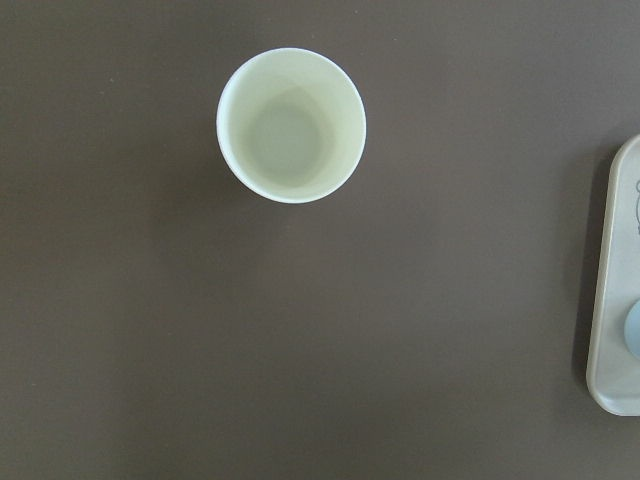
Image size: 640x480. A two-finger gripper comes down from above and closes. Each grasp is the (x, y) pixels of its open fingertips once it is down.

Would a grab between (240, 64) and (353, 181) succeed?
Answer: Yes

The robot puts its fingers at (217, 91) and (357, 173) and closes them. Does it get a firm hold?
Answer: Yes

